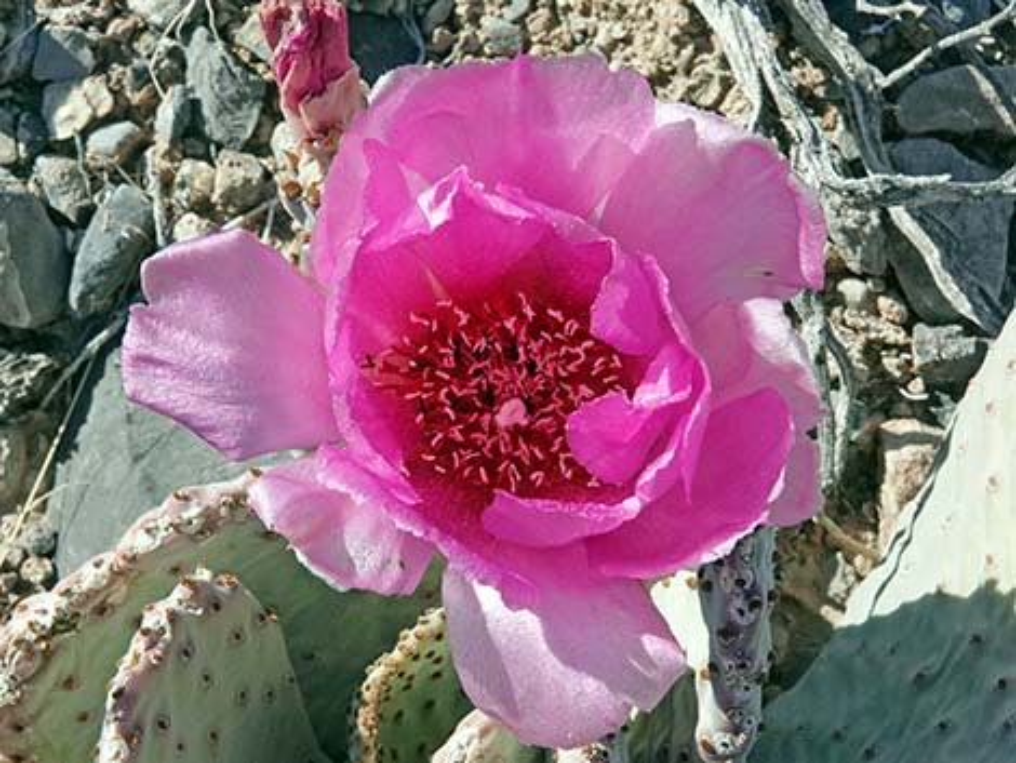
[request] Could a parallel gripper set to 10 millimetres close around the magenta flower center?
[A] Yes
[B] No
[reply] B
[request] Can you estimate how wide the pink cactus flower at pixel column 513, row 368 actually is?
[A] 148 millimetres
[B] 68 millimetres
[C] 326 millimetres
[reply] B
[request] What's the camera depth reading for the magenta flower center?
[A] 256 millimetres
[B] 130 millimetres
[reply] A
